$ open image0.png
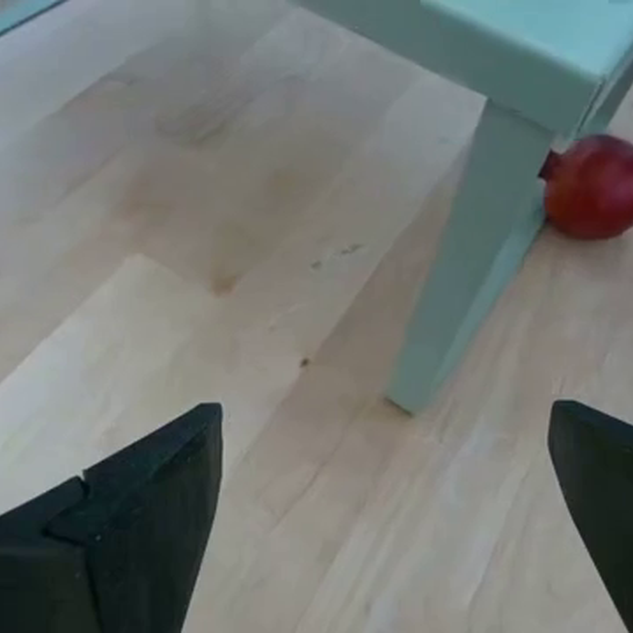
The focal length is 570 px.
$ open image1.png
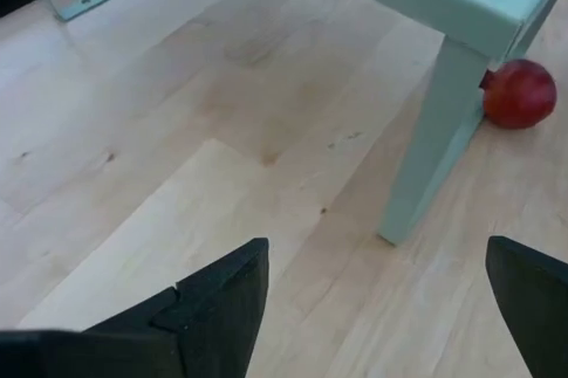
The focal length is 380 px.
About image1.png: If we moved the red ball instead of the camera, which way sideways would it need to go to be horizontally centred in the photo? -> Left
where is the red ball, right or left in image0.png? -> Right
